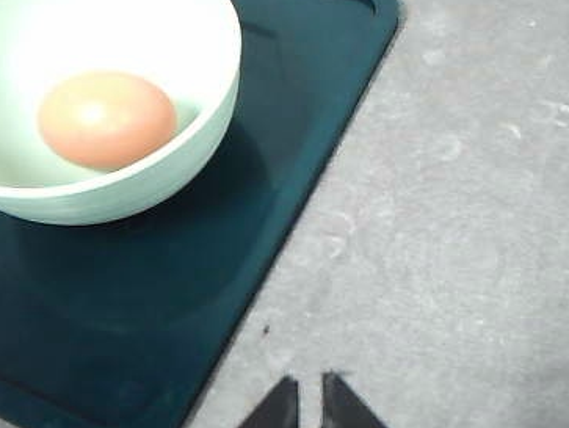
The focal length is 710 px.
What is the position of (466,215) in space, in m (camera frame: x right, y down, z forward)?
(0.077, 0.001, 0.299)

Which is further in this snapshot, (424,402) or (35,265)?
(35,265)

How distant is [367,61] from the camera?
34.4cm

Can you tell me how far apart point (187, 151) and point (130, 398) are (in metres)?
0.095

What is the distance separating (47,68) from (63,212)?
0.097m

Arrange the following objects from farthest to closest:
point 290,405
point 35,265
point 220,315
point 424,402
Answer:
point 35,265 > point 220,315 > point 424,402 > point 290,405

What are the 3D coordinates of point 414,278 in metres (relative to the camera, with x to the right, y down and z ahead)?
(0.053, 0.026, 0.285)

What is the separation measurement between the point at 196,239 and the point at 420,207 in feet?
0.318

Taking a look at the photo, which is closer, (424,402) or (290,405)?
(290,405)

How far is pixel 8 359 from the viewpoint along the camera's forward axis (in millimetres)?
281

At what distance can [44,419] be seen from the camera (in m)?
0.264

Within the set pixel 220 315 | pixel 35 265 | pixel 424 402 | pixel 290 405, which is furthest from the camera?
pixel 35 265

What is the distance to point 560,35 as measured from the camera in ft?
1.145

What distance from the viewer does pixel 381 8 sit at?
1.186ft

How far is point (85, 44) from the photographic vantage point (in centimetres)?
32.7

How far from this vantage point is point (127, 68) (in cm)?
33.1

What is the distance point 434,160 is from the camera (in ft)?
1.037

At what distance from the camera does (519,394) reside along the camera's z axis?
0.256 metres

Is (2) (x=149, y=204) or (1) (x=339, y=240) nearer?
(2) (x=149, y=204)

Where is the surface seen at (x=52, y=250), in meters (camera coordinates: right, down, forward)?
(-0.099, 0.016, 0.308)

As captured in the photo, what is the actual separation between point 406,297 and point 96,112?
0.488 ft

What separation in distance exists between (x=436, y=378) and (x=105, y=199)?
0.453ft

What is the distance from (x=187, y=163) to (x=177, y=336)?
6.8 centimetres
